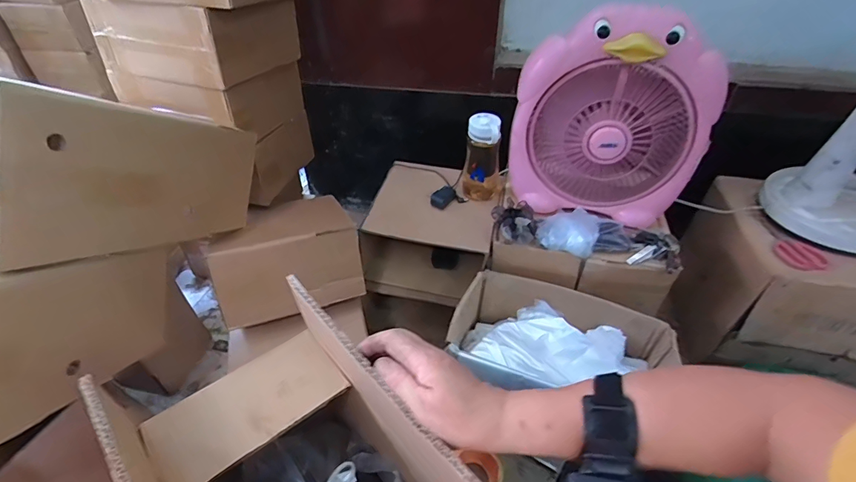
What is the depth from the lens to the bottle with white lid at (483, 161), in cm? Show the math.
Edges: (481, 112), (481, 201)
Actual span across the line of sight ≈ 17.6 cm
Span in pixels = 201 - 112 = 89 px
Focal length ≈ 430 px
Depth = focal length · actual span / span in pixels = 430 · 17.6 / 89 = 85.0 cm
